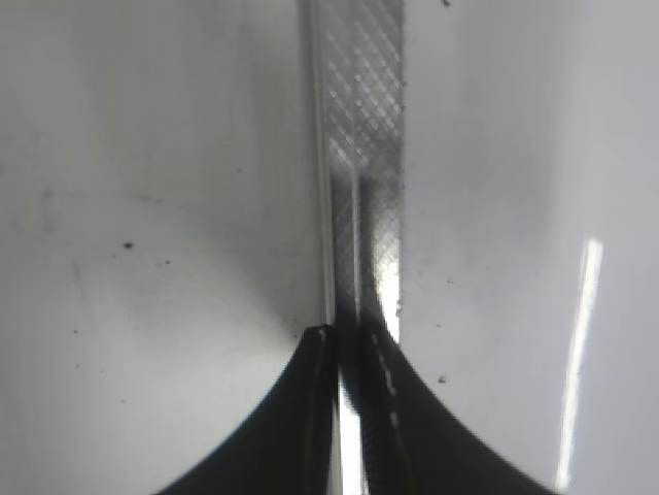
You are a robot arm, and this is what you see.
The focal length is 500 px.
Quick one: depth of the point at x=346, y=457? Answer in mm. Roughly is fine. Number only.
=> 126
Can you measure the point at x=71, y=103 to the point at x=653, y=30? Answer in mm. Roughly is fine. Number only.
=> 120
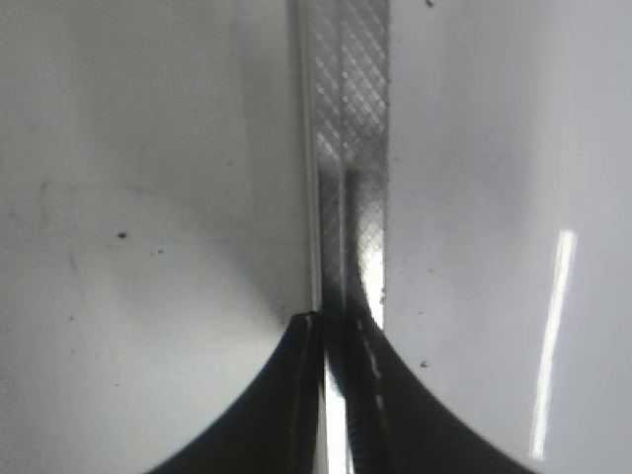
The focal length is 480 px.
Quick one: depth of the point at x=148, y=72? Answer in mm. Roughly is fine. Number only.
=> 98
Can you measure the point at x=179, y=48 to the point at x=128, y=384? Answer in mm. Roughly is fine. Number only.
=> 81
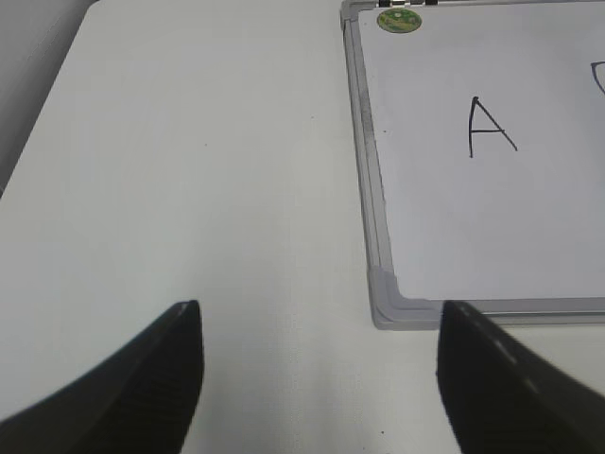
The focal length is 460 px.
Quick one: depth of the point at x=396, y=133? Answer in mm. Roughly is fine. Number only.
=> 473
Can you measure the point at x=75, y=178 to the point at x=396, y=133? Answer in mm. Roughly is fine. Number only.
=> 321
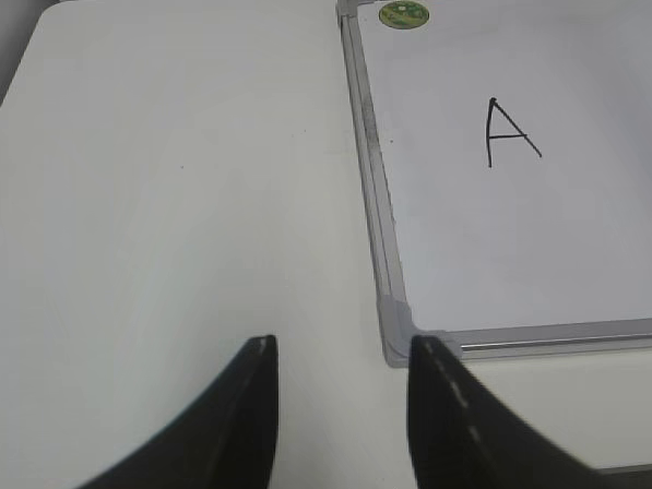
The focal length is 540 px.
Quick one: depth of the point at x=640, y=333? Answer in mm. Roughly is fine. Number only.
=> 360
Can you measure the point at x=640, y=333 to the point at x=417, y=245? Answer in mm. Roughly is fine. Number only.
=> 157
